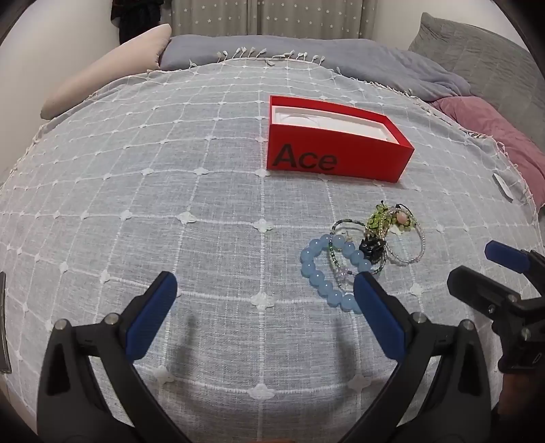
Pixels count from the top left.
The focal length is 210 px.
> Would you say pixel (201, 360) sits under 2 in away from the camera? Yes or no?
No
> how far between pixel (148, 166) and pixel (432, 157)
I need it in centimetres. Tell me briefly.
The estimated distance from pixel (432, 157) to pixel (148, 166) is 48.4 cm.
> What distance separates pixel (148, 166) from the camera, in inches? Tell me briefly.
The distance from the camera to pixel (148, 166) is 9.4 in.
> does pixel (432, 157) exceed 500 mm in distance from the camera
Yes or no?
No
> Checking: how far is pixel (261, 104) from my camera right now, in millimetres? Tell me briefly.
Seen from the camera, pixel (261, 104) lies at a depth of 358 mm.
